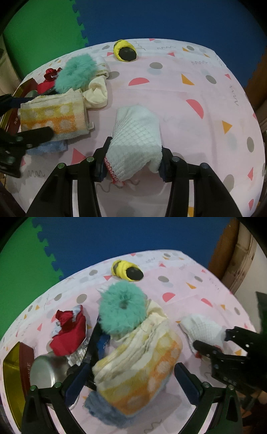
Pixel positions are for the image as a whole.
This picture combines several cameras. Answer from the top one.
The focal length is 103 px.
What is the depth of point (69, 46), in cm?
35.7
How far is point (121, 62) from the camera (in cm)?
24.0
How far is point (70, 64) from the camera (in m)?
0.151
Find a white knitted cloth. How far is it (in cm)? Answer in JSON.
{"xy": [137, 138], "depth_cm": 8.8}
